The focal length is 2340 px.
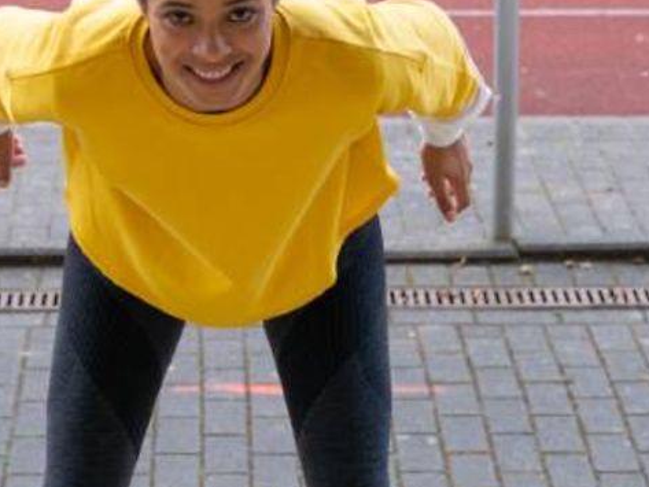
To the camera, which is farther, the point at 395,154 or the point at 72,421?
the point at 395,154

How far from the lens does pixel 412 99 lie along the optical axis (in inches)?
144

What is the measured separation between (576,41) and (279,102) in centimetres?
790

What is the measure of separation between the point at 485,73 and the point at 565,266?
8.16 ft

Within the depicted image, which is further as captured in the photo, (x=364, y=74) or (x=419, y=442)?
(x=419, y=442)

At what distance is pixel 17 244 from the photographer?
25.6 feet

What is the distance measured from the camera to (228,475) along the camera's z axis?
6.22 m

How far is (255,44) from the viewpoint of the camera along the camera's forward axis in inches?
136

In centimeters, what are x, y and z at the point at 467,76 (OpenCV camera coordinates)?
(23, -27, 380)

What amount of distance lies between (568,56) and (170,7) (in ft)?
25.5

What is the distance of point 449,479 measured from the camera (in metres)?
6.20

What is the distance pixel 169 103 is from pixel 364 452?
725 mm

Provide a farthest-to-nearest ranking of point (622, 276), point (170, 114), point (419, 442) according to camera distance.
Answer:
point (622, 276) > point (419, 442) > point (170, 114)

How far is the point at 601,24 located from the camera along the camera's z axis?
38.1ft

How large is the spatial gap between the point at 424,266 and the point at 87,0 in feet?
13.4

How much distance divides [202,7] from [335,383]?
760mm

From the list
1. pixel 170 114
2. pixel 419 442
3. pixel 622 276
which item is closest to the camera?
pixel 170 114

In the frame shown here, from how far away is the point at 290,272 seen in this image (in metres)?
3.75

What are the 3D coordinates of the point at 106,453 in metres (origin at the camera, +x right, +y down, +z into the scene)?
(-0.36, 0.35, 3.88)

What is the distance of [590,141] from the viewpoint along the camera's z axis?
29.9 feet

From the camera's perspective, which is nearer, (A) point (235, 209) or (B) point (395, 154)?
(A) point (235, 209)

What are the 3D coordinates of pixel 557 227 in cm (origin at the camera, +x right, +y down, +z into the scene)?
(79, -6, 804)

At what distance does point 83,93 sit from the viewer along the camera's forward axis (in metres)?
3.55
